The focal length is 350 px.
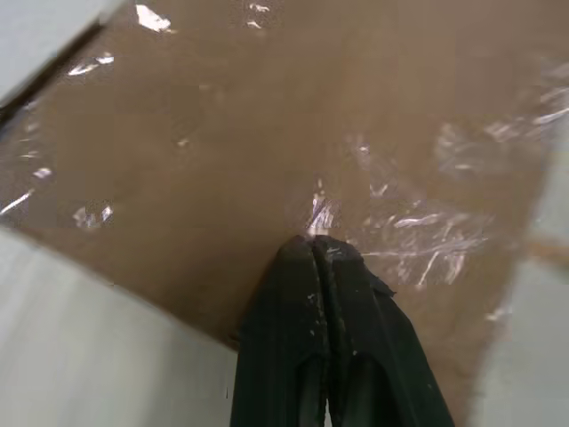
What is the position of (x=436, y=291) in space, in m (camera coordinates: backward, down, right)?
(-0.105, 0.022, 0.045)

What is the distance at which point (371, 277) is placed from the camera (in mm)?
76

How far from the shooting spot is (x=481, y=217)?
114mm

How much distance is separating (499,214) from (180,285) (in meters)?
0.102

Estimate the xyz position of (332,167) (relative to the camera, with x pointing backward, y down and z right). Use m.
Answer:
(-0.109, -0.015, 0.014)

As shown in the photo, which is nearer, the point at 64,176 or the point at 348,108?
the point at 64,176

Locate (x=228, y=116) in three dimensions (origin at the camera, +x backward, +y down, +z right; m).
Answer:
(-0.105, -0.030, -0.017)

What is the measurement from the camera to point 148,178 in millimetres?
95

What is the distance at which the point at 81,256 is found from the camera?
0.090 meters

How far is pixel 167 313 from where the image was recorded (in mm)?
91

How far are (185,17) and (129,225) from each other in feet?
0.224

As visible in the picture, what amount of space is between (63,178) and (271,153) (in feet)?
0.183

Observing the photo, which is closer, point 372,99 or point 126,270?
point 126,270

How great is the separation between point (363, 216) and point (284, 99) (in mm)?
44

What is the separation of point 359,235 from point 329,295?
4.1 cm

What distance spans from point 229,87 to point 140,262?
0.057 meters

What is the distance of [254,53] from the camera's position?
0.363 ft

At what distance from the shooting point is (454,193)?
0.115 meters

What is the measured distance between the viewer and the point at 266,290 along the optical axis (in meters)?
0.074

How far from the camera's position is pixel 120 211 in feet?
0.299
